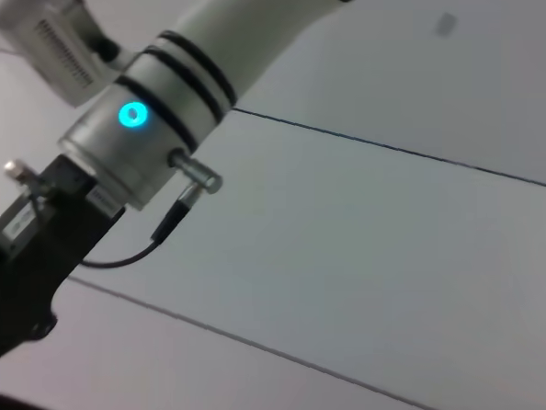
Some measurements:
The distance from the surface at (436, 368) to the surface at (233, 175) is 31.9 centimetres.
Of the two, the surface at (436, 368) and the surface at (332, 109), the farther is the surface at (332, 109).
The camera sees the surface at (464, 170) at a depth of 70.3 centimetres.
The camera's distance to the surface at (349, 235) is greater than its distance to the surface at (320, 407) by 12.9 centimetres.
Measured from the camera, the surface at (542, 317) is 58.3 centimetres away.
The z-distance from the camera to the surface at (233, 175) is 69.3 centimetres.
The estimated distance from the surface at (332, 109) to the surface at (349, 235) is 17.3 centimetres.
